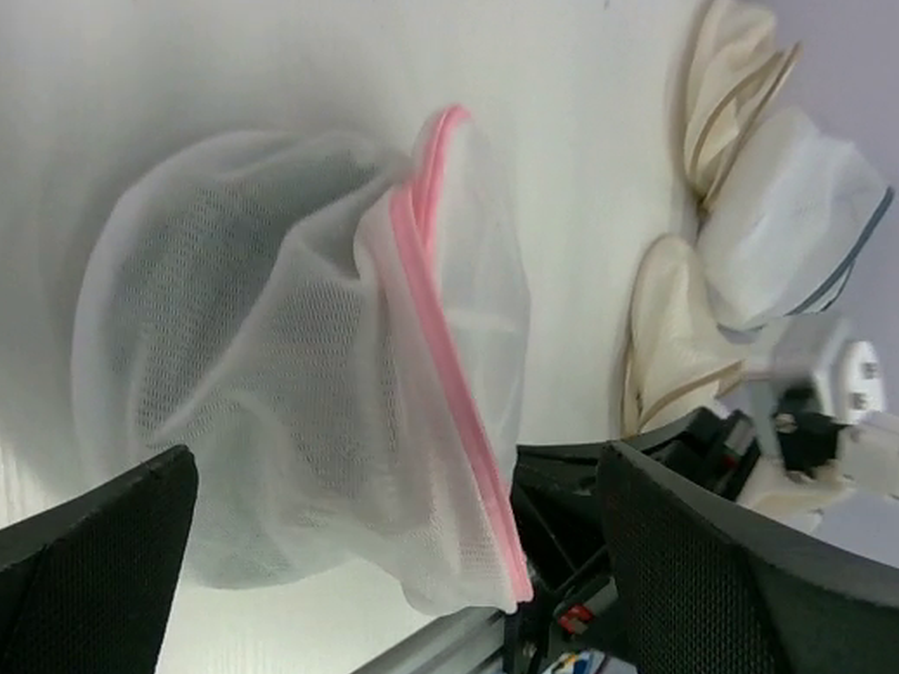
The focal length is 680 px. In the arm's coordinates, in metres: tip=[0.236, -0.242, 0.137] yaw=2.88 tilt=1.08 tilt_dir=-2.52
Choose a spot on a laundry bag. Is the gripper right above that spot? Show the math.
Laundry bag: at (305, 305)
Where the gripper would land: (307, 441)
Error right in the picture ≈ 0.000 m
Error up in the picture ≈ 0.033 m
Picture right, in the arm's axes = (cos(yaw), sin(yaw)) = (cos(2.88), sin(2.88)) = (-0.966, 0.259)
Picture up, in the arm's axes = (-sin(yaw), cos(yaw)) = (-0.259, -0.966)
Move = error right · picture right + error up · picture up = 0.000 · (-0.966, 0.259) + 0.033 · (-0.259, -0.966) = (-0.009, -0.032) m
New position = tip + move = (0.236, -0.242) + (-0.009, -0.032) = (0.227, -0.274) m
Length of the move = √((-0.009)² + (-0.032)²) = 0.033 m
Lined up (within 0.02 m)? 0.033 ≥ 0.02, so no
